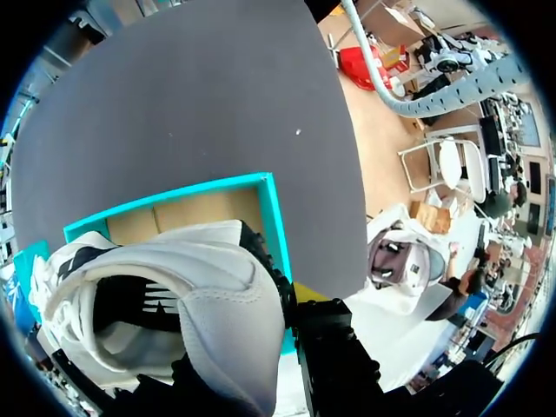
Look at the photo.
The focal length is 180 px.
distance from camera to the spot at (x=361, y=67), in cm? Approximately 94.0 cm.
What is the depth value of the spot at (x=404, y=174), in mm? It's roughly 1302 mm from the lens.
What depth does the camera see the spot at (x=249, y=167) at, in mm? Roughly 336 mm.
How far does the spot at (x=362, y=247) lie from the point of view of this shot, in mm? 413 mm from the camera.
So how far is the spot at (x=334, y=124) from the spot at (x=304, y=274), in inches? They're about 13.3 in apart.
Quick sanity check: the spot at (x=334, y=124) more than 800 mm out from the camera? no
